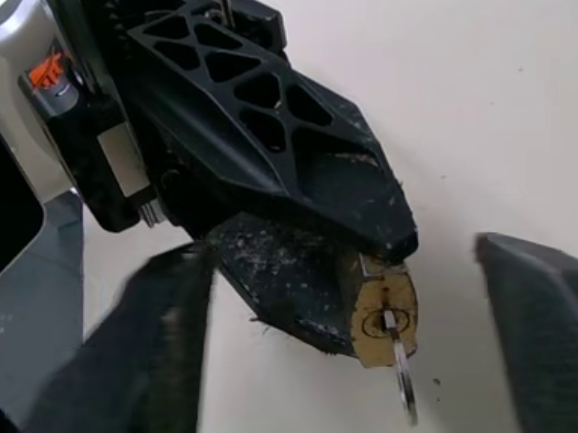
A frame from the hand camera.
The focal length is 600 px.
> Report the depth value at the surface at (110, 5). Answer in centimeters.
12.5
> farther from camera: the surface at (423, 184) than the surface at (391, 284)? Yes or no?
yes
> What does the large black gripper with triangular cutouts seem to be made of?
It seems to be made of black plastic.
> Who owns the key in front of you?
Can't tell from the photo.
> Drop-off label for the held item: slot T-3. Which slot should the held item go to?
Slot T-3.
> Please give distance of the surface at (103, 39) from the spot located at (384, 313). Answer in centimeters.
7.7
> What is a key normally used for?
Opening and closing locks.
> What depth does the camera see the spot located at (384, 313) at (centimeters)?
10.3
